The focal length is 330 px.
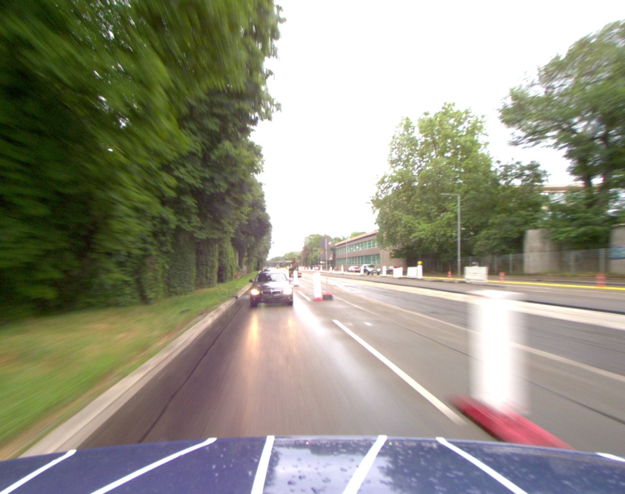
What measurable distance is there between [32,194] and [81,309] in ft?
14.1

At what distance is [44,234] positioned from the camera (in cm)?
785

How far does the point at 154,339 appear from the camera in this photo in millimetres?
6525

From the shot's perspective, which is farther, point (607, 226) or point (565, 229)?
point (565, 229)

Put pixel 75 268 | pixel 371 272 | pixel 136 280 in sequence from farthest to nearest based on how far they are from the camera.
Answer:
pixel 371 272
pixel 136 280
pixel 75 268

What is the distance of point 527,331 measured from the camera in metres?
8.80

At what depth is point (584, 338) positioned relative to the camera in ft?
26.4

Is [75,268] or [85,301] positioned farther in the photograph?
[85,301]

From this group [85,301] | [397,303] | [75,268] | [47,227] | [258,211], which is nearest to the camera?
[47,227]

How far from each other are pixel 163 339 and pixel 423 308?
33.1 ft

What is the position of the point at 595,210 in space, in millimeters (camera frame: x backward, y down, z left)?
(-33244, -3038, -24617)

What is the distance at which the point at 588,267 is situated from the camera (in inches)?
1313

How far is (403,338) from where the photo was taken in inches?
320

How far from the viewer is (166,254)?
14.1 metres

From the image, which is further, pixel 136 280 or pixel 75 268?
pixel 136 280

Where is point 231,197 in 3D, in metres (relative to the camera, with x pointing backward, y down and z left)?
(-19.82, -2.97, 5.03)

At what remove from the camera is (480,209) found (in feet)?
156

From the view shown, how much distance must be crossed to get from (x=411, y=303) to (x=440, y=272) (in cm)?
4321

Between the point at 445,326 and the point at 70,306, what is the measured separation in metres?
12.2

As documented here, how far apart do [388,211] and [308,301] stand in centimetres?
5233

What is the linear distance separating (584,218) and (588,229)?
3.13 ft

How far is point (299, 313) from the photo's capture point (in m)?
12.6

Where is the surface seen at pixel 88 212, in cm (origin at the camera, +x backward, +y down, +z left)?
(-907, -100, 665)
